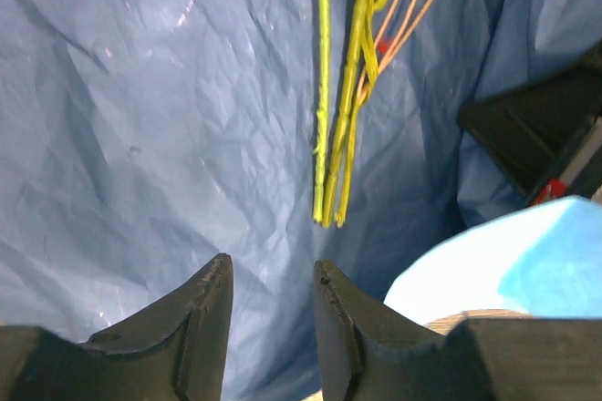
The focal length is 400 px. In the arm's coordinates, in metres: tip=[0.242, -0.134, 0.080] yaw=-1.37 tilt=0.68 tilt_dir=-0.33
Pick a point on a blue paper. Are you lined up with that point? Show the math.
Blue paper: pixel (544, 251)
Spot straight below the gripper: (224, 217)
Offset right in the picture ≈ 0.106 m
Offset up in the picture ≈ 0.002 m
Picture right, in the arm's axes = (cos(yaw), sin(yaw)) = (cos(-1.37), sin(-1.37)) = (0.199, -0.980)
Picture up, in the arm's axes = (-sin(yaw), cos(yaw)) = (0.980, 0.199)
Move = offset right × picture right + offset up × picture up = 0.106 × (0.199, -0.980) + 0.002 × (0.980, 0.199) = (0.023, -0.103) m
Target = tip + move = (0.242, -0.134) + (0.023, -0.103) = (0.265, -0.237) m
Length of the move = √(0.023² + (-0.103)²) = 0.106 m
Lined up (within 0.02 m)? 0.106 ≥ 0.02, so no
